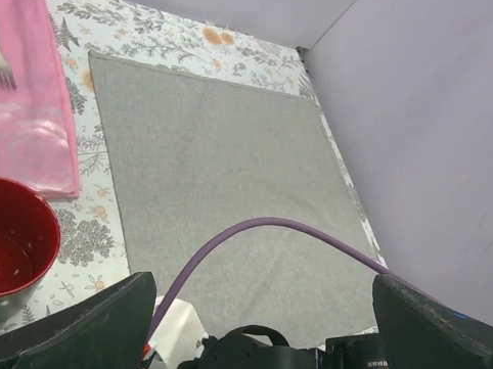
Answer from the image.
Is 80 cm more than the distance from the fingertips to the mug located at (2, 227)? Write 1 for yes and 0 for no.
Answer:
1
For alignment with the napkin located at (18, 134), would you move the gripper left or right?
Answer:
Left
how far ahead along the gripper direction is the napkin
Answer:
29.7 cm
